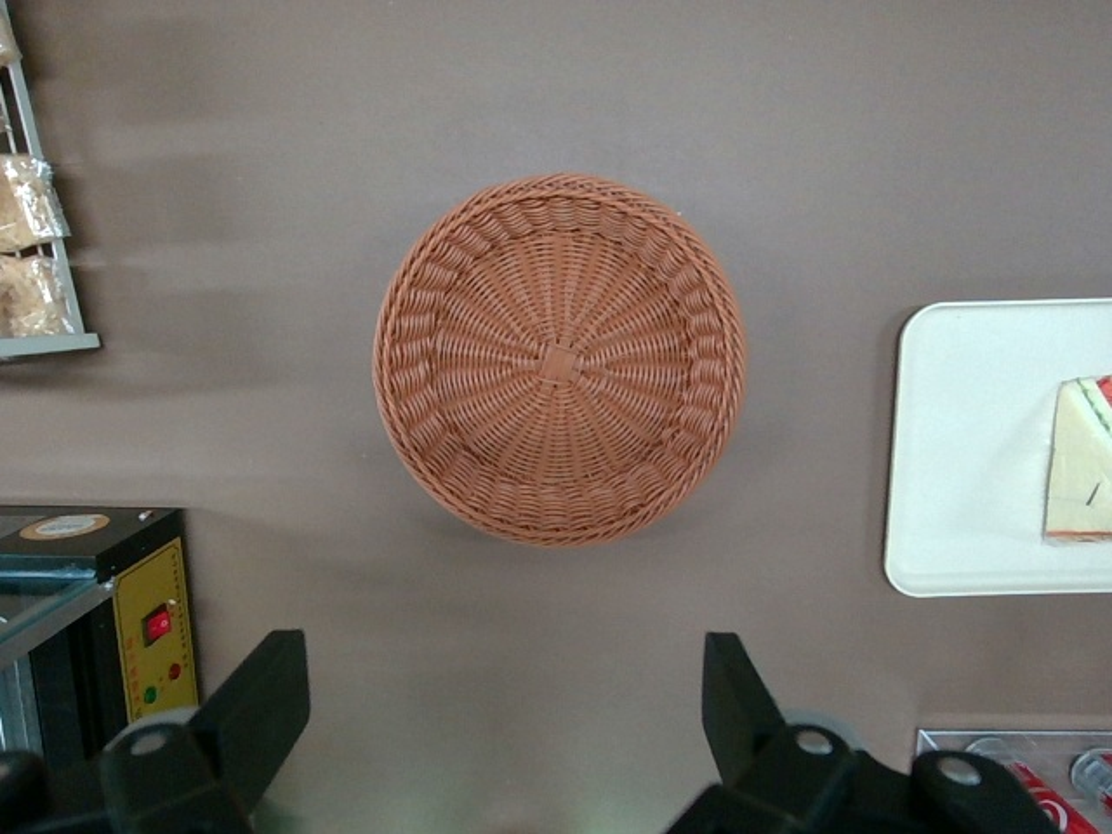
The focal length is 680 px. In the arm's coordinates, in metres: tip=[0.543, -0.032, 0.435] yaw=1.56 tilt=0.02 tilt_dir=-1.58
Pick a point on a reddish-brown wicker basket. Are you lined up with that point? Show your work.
Reddish-brown wicker basket: pixel (562, 334)
Going straight down, the gripper lands at: (555, 406)
Offset right in the picture ≈ 0.006 m
Offset up in the picture ≈ 0.061 m
Picture right, in the arm's axes = (cos(yaw), sin(yaw)) = (cos(1.56), sin(1.56)) = (0.011, 1.000)
Picture up, in the arm's axes = (-sin(yaw), cos(yaw)) = (-1.000, 0.011)
Move = offset right × picture right + offset up × picture up = 0.006 × (0.011, 1.000) + 0.061 × (-1.000, 0.011) = (-0.061, 0.007) m
New position = tip + move = (0.543, -0.032) + (-0.061, 0.007) = (0.482, -0.025) m
Length of the move = √((-0.061)² + 0.007²) = 0.061 m
Lined up (within 0.02 m)? 0.061 ≥ 0.02, so no
